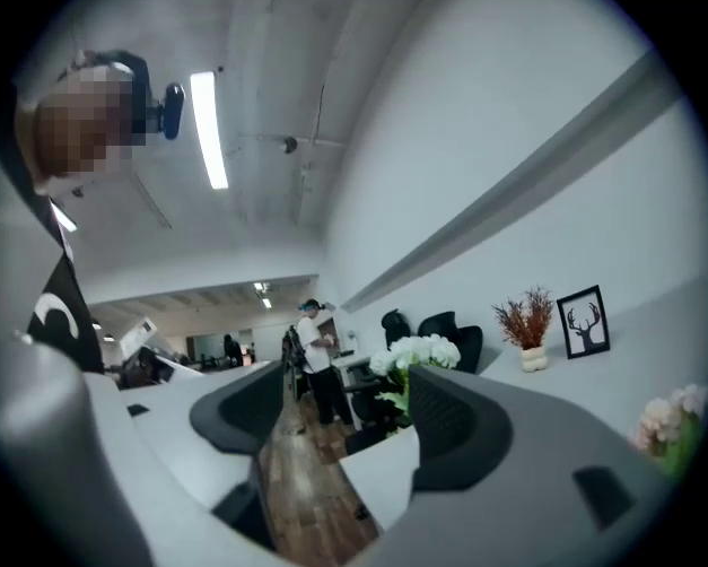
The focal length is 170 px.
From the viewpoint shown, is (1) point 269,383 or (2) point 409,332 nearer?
(1) point 269,383

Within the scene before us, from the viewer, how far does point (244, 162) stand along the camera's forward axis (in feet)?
5.273

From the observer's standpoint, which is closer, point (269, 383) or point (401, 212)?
point (269, 383)

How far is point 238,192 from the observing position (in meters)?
2.020

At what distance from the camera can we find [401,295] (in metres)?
1.575

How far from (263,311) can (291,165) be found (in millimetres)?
3973

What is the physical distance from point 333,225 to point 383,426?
2433mm

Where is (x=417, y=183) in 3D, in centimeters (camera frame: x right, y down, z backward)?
(42.2, -66.1, -100.6)

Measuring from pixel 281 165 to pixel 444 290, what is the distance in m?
2.341

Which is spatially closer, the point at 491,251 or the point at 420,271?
the point at 491,251

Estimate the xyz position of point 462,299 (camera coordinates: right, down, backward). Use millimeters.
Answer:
(698, 106, -999)

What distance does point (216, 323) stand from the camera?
13.524 feet

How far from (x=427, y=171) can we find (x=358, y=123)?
48.82 inches

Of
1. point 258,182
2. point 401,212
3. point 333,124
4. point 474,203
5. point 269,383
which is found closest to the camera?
point 269,383

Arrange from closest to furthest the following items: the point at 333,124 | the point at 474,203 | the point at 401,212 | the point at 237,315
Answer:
the point at 474,203 → the point at 401,212 → the point at 333,124 → the point at 237,315

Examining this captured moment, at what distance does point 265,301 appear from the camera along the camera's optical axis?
4574 millimetres

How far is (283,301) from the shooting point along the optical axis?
4.829 meters

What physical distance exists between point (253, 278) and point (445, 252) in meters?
2.574

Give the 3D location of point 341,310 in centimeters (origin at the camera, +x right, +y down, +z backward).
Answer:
(-20.9, 44.6, -283.9)

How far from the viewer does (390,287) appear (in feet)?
5.641

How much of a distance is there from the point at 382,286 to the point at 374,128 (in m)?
1.579

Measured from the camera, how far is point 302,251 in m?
2.897

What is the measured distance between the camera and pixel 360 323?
244.9 cm
